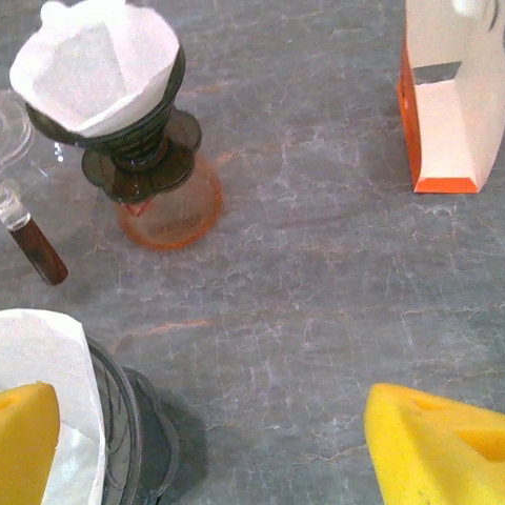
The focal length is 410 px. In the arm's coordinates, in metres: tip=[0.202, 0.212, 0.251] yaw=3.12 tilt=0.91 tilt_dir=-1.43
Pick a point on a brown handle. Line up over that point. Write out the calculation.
Brown handle: pixel (39, 254)
Going straight down, the gripper lands at: (275, 431)
Offset right in the image ≈ -0.177 m
Offset up in the image ≈ 0.130 m
Image right, in the arm's axes = (cos(yaw), sin(yaw)) = (cos(3.12), sin(3.12)) = (-1.000, 0.022)
Image up, in the arm's axes = (-sin(yaw), cos(yaw)) = (-0.022, -1.000)
Move = offset right × image right + offset up × image up = -0.177 × (-1.000, 0.022) + 0.130 × (-0.022, -1.000) = (0.174, -0.134) m
New position = tip + move = (0.202, 0.212) + (0.174, -0.134) = (0.376, 0.078) m
Length of the move = √(0.174² + (-0.134)²) = 0.220 m
Lined up before moving (within 0.02 m)? 0.220 ≥ 0.02, so no
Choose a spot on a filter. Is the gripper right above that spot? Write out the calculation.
Filter: pixel (7, 348)
Going straight down, the gripper lands at: (275, 431)
Offset right in the image ≈ -0.100 m
Offset up in the image ≈ 0.028 m
Image right, in the arm's axes = (cos(yaw), sin(yaw)) = (cos(3.12), sin(3.12)) = (-1.000, 0.022)
Image up, in the arm's axes = (-sin(yaw), cos(yaw)) = (-0.022, -1.000)
Move = offset right × image right + offset up × image up = -0.100 × (-1.000, 0.022) + 0.028 × (-0.022, -1.000) = (0.099, -0.030) m
New position = tip + move = (0.202, 0.212) + (0.099, -0.030) = (0.301, 0.182) m
Length of the move = √(0.099² + (-0.030)²) = 0.103 m
Lined up (within 0.02 m)? 0.103 ≥ 0.02, so no
